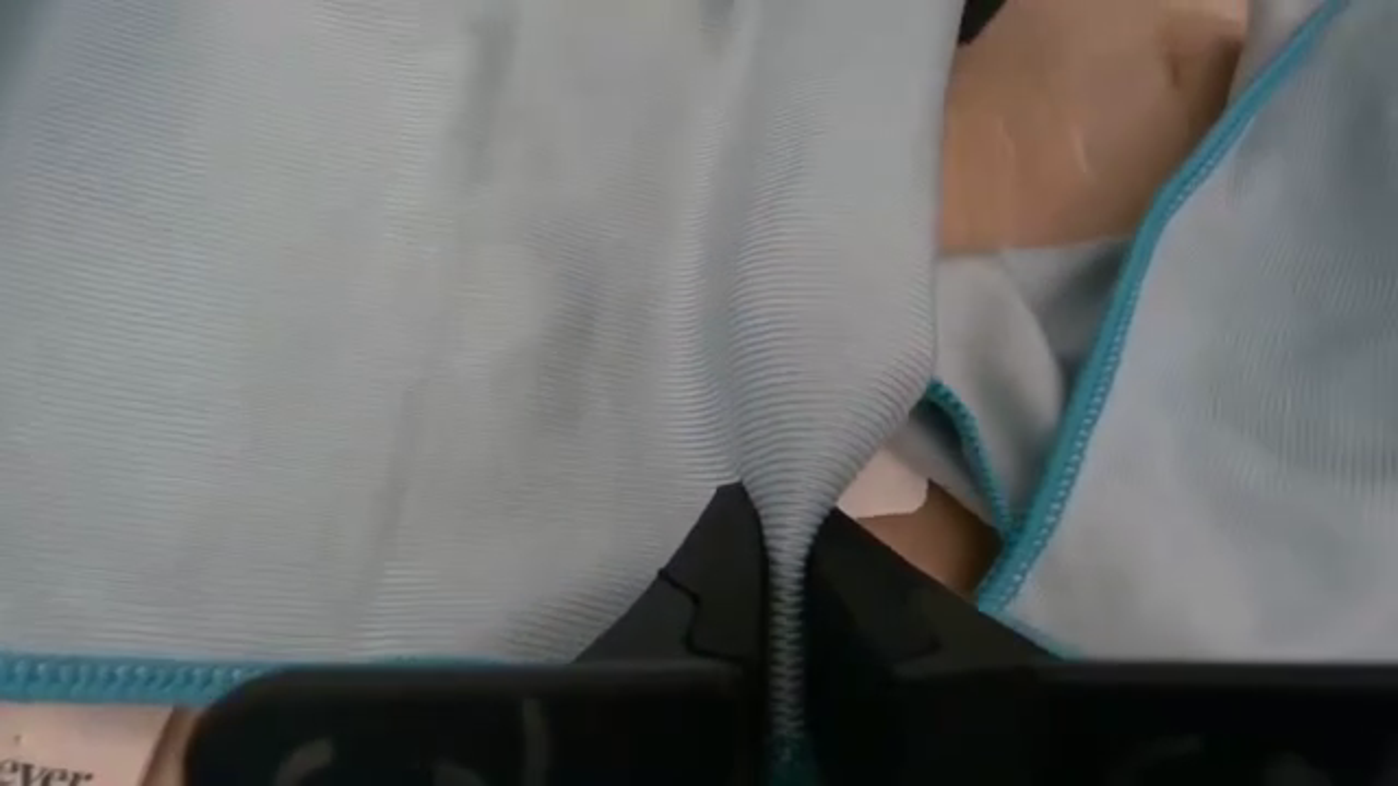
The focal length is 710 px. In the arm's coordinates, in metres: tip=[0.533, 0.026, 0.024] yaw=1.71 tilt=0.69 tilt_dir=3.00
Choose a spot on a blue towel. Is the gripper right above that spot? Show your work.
Blue towel: at (791, 525)
Going straight down, the gripper lands at: (729, 541)
Offset right in the image ≈ -0.004 m
Offset up in the image ≈ -0.004 m
Image right, in the arm's axes = (cos(yaw), sin(yaw)) = (cos(1.71), sin(1.71)) = (-0.139, 0.990)
Image up, in the arm's axes = (-sin(yaw), cos(yaw)) = (-0.990, -0.139)
Move = offset right * image right + offset up * image up = -0.004 * (-0.139, 0.990) + (-0.004) * (-0.990, -0.139) = (0.005, -0.003) m
Target = tip + move = (0.533, 0.026) + (0.005, -0.003) = (0.538, 0.023) m
Distance to move = sqrt(0.005^2 + (-0.003)^2) = 0.006 m
Lined up (within 0.02 m)? 0.006 < 0.02, so yes
